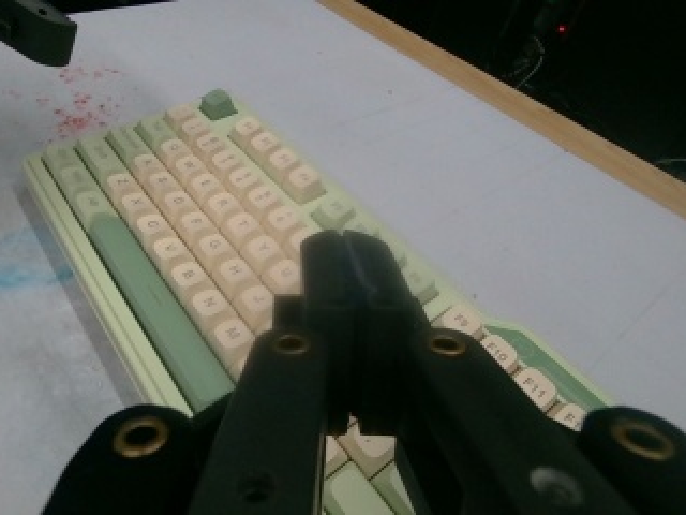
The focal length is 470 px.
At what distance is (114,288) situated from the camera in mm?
203

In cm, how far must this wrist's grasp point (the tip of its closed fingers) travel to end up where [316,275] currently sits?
2.3

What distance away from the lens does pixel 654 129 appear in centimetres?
151.5

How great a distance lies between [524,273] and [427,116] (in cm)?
17.7

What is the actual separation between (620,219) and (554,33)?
5.449 feet

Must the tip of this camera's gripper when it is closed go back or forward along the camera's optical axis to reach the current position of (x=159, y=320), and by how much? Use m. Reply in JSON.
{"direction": "forward", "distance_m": 0.077}

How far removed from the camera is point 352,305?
0.083 metres

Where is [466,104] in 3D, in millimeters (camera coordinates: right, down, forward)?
(111, -140, 436)

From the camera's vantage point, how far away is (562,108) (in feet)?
5.769

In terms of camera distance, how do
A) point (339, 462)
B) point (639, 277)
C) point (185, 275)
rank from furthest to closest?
point (639, 277) > point (185, 275) > point (339, 462)

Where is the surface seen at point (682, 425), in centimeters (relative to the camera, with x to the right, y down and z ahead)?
(16.4, 8.2, 24.0)

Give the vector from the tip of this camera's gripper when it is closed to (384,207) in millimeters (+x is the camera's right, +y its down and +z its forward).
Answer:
(28, -40, 201)

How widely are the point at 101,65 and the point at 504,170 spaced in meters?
0.340

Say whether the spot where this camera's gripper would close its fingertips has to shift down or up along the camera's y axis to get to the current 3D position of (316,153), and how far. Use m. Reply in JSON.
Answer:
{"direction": "up", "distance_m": 0.083}

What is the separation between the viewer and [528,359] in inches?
8.10

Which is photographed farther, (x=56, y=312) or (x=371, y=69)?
(x=371, y=69)

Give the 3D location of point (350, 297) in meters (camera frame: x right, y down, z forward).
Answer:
(0.001, 0.007, 0.084)

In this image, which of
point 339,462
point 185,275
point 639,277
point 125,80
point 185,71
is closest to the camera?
point 339,462

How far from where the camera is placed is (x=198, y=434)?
0.060 metres

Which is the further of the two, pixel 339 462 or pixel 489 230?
pixel 489 230

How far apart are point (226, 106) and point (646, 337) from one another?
0.286 meters

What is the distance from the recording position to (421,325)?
0.275 feet

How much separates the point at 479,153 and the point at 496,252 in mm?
111

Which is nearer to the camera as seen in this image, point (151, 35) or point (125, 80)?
point (125, 80)

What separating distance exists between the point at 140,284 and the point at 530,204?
0.270 metres

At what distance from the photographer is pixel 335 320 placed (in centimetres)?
8.1

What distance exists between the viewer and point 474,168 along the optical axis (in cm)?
36.4
